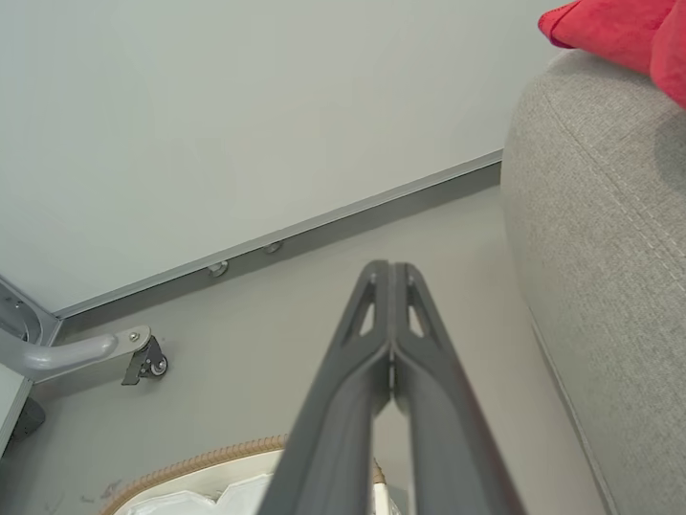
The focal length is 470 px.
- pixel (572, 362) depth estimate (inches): 11.4
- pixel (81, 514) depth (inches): 25.4
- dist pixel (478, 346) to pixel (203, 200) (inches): 17.4
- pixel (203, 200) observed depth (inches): 27.9
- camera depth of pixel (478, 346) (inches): 22.3
